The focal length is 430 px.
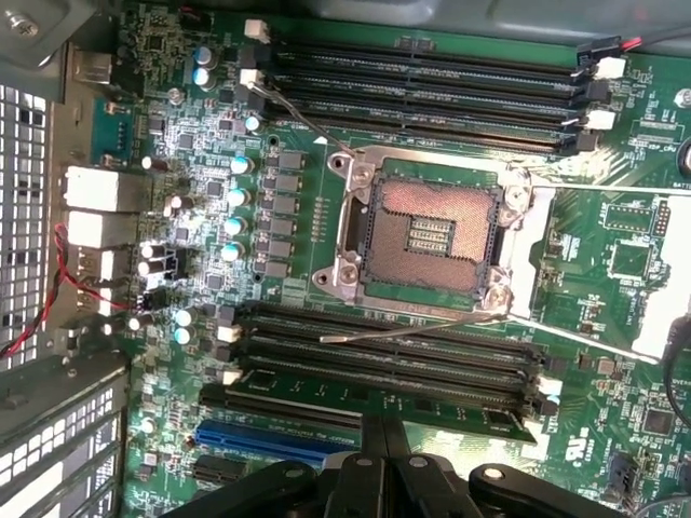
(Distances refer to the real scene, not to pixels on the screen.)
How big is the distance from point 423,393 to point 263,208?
4.70 inches

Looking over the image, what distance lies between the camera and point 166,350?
221mm

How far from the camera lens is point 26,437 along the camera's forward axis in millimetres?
160

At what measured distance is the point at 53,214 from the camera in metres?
0.18

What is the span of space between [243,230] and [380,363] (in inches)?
3.68

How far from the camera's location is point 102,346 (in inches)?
8.67

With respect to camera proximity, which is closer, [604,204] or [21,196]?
[21,196]

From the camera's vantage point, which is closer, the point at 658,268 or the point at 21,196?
the point at 21,196

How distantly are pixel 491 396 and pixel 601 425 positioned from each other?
0.06 metres

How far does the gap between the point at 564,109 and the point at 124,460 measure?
285mm

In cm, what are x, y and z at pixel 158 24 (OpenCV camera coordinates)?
(-8.9, -11.5, 20.2)

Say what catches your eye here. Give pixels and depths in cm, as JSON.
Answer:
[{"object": "bare CPU socket", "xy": [427, 231], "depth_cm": 20.1}, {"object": "ram", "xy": [303, 386], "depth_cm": 19.8}]

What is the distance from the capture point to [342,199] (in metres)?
0.20

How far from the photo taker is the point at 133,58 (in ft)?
0.66

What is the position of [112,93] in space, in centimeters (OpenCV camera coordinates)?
(-11.0, -8.1, 20.0)

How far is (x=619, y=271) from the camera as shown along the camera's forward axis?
0.20 m

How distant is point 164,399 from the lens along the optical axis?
0.737ft
